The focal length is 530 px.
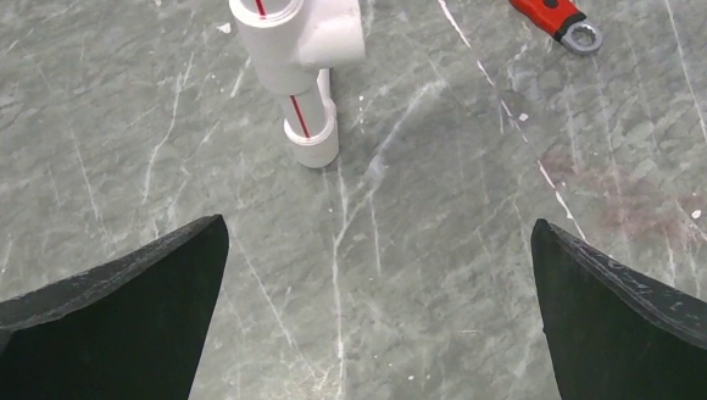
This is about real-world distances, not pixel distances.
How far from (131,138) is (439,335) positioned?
0.901ft

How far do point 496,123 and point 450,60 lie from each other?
0.07 m

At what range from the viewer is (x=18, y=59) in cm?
45.4

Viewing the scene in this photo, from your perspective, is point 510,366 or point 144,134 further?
point 144,134

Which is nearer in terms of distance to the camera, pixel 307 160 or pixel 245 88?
pixel 307 160

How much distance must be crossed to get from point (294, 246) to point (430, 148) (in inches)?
4.89

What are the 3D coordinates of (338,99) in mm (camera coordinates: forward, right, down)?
(417, -11, -80)

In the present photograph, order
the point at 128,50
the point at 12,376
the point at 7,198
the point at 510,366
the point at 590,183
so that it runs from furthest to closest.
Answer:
1. the point at 128,50
2. the point at 7,198
3. the point at 590,183
4. the point at 510,366
5. the point at 12,376

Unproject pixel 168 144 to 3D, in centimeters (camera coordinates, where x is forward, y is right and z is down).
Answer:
(41.4, -14.0, -4.3)

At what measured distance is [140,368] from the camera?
0.350ft

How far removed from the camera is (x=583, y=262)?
10.6 cm

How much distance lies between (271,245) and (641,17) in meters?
0.36

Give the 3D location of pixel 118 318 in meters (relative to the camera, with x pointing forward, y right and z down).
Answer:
(0.098, -0.041, 0.021)

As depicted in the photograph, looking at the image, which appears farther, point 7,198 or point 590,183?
point 7,198

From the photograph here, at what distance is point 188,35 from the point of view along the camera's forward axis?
0.45 m

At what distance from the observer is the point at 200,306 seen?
0.14 metres

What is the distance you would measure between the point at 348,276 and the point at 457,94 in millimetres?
166

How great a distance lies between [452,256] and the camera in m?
0.36

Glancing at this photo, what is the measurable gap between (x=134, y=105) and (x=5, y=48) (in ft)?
0.44

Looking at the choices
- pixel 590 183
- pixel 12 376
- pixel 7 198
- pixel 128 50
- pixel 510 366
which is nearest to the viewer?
pixel 12 376

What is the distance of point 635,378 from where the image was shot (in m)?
0.08

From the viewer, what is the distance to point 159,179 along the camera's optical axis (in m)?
0.40

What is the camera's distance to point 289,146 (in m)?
0.41
